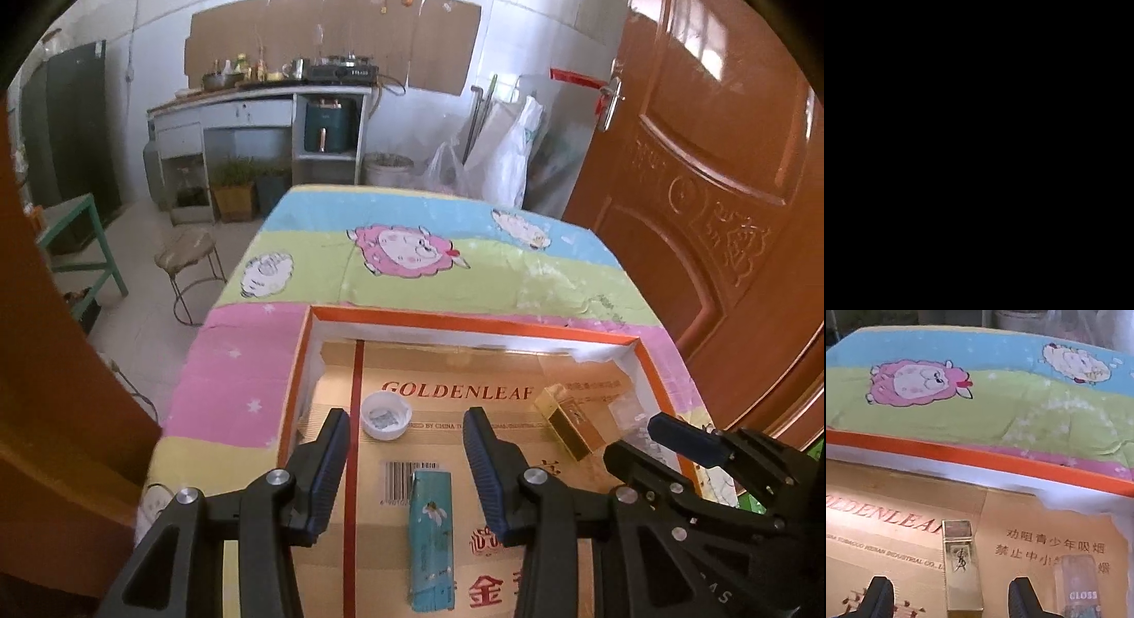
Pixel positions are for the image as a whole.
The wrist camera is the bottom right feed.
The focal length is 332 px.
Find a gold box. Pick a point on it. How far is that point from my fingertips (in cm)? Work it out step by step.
Where the fingertips would meet: at (956, 591), depth ≈ 12.9 cm
Gold box: at (961, 573), depth ≈ 17.1 cm
Forward = object depth − fingertip depth = 17.1 − 12.9 = 4.2 cm
Right of the fingertips ≈ 0.3 cm
Down from the fingertips ≈ 0.2 cm
Straight-line distance = √(forward² + right² + down²) = √(4.2² + 0.3² + 0.2²) = 4.2 cm
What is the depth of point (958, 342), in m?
0.414
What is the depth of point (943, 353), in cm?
39.4
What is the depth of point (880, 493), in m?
0.236
